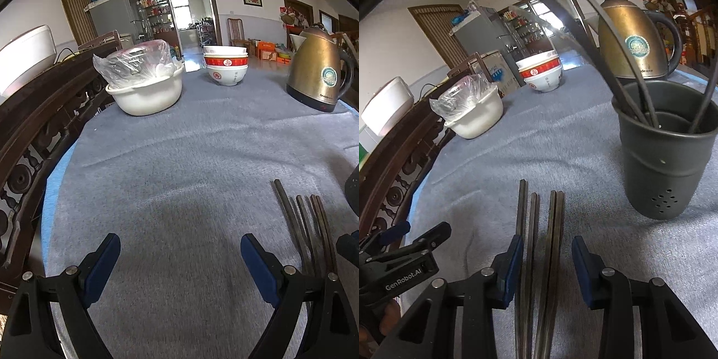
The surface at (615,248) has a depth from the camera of 12.9 cm.
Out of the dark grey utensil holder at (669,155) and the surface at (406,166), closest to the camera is the dark grey utensil holder at (669,155).
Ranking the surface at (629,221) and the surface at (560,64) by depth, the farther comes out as the surface at (560,64).
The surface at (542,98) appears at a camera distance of 41.8 cm.
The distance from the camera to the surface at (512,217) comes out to 20.2 cm.
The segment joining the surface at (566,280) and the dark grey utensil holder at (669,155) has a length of 12.7 cm.
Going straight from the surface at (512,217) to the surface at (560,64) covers 41.2 cm.
